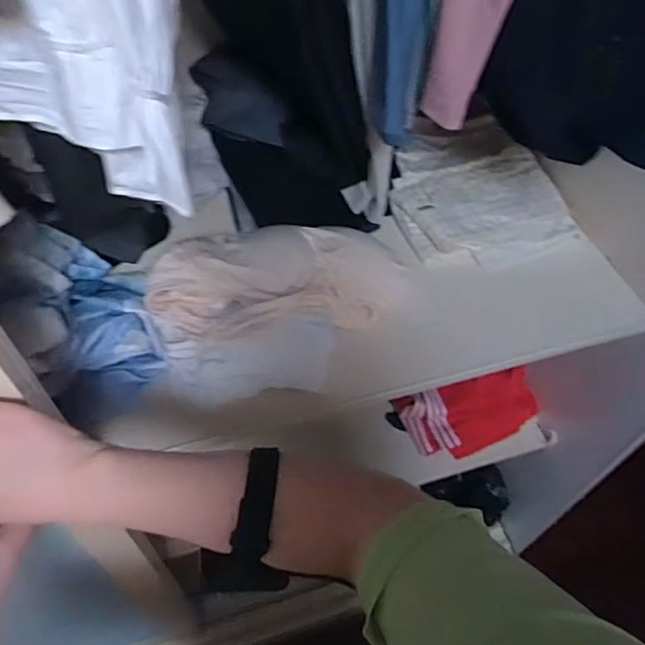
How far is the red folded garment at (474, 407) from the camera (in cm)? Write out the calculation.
Endpoints: (401, 429), (534, 394)
Actual span: about 27.0 cm
Span in the image = sqrt((534 - 401)^2 + (429 - 394)^2) = 138 px
Focal length: about 560 px
Distance from the camera = focal length * actual span / span in the image = 560 * 27.0 / 138 = 109.6 cm
